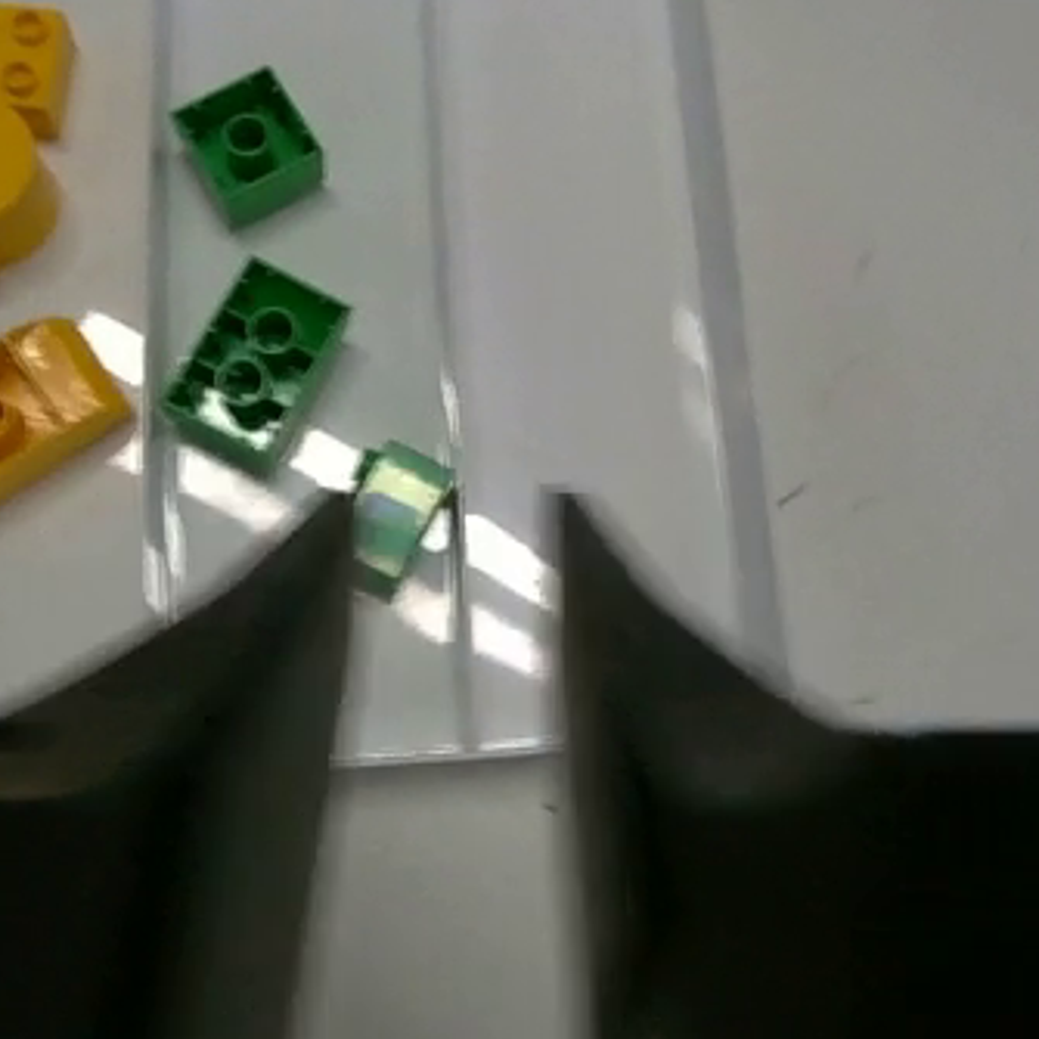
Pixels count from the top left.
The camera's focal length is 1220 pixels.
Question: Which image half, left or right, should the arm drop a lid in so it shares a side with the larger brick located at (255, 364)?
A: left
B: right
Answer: A

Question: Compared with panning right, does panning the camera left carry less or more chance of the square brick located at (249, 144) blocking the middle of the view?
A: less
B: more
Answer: B

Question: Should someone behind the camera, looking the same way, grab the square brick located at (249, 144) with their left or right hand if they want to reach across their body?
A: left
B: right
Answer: B

